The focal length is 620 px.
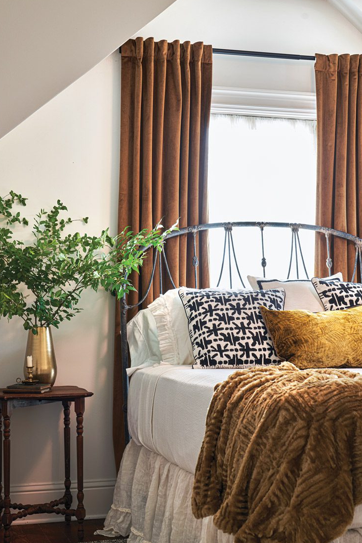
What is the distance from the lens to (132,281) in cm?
327

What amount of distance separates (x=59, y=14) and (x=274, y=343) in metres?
1.56

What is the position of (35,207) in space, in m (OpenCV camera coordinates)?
(-0.75, -0.33, 3.21)

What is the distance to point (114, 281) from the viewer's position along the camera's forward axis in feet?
9.78

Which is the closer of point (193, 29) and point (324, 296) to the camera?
point (324, 296)

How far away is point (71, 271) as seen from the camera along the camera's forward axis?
114 inches

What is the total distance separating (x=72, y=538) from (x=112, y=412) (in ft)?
2.14

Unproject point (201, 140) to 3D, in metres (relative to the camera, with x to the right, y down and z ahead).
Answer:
(0.12, -0.74, 3.46)

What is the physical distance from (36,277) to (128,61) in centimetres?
132

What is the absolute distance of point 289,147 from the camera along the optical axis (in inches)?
146

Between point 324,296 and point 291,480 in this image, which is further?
point 324,296

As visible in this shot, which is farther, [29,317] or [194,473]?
[29,317]

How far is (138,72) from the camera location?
3.33m

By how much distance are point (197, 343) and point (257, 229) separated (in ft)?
3.76

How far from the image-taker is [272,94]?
3608 mm

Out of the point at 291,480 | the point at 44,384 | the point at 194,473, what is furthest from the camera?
the point at 44,384

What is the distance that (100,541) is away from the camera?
2722mm

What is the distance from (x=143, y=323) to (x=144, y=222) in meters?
0.57

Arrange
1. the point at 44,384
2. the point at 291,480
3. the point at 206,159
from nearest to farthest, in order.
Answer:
the point at 291,480, the point at 44,384, the point at 206,159

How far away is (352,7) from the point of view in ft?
12.0

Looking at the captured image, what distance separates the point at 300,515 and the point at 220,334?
130cm

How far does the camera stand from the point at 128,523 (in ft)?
9.13

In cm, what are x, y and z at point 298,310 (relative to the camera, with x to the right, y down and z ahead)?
(53, 17, 280)
